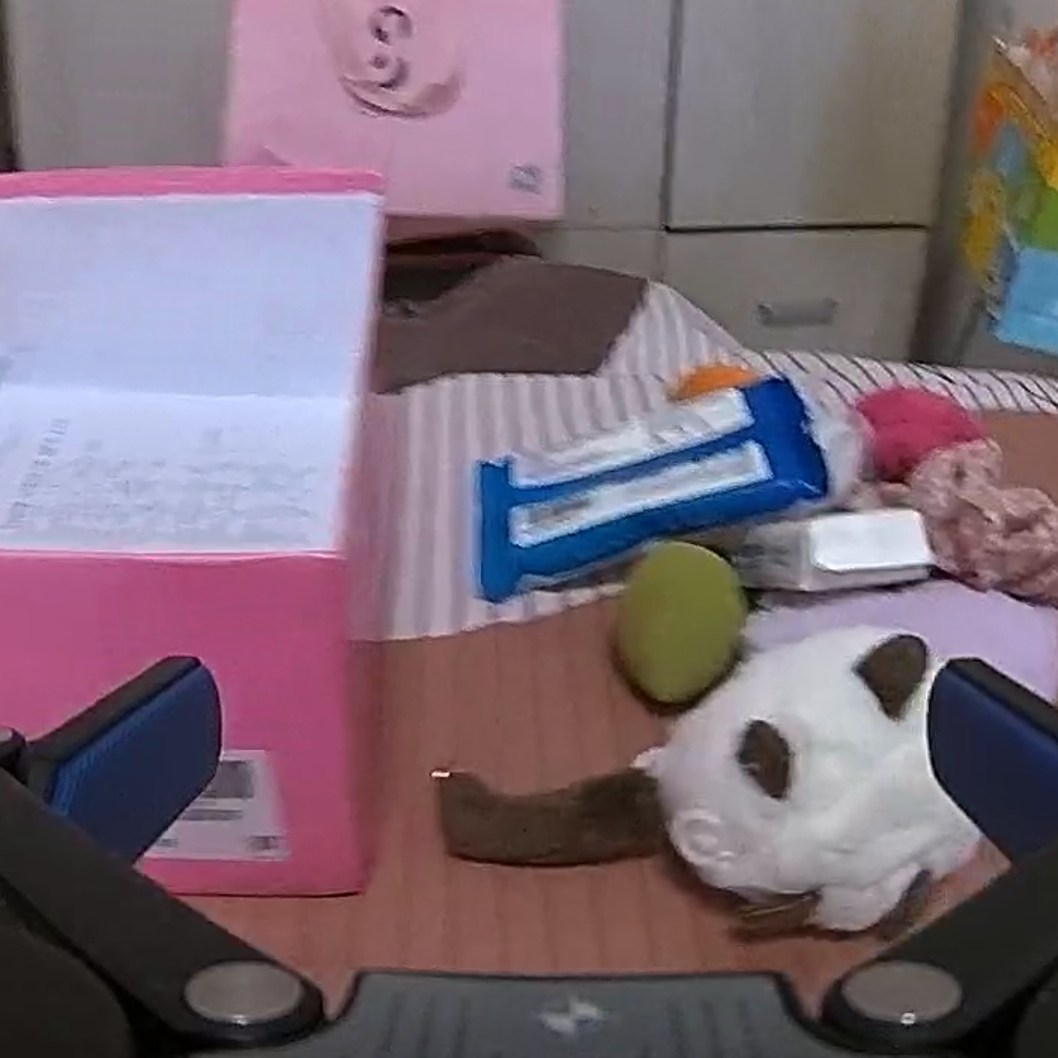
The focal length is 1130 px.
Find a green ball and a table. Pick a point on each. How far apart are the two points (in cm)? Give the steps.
Green ball: at (678, 622), depth ≈ 32.5 cm
Table: at (585, 923), depth ≈ 25.0 cm
Gap across the image ≈ 6.7 cm
Depth gap = 32.5 - 25.0 = 7.5 cm
Straight-line distance = √(gap across the image² + depth gap²) = √(6.7² + 7.5²) = 10.1 cm
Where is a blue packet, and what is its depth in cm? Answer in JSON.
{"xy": [655, 484], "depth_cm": 37.4}
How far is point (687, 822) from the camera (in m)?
0.253
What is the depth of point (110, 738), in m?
0.104
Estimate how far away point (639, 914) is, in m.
0.254
